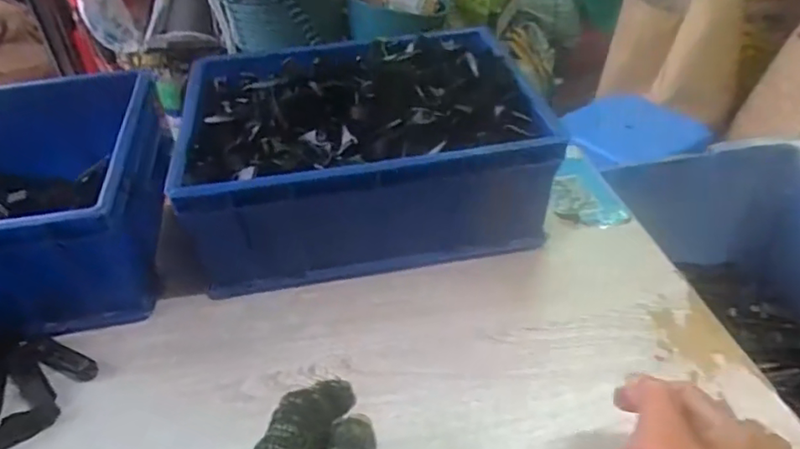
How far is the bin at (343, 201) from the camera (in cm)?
60.2
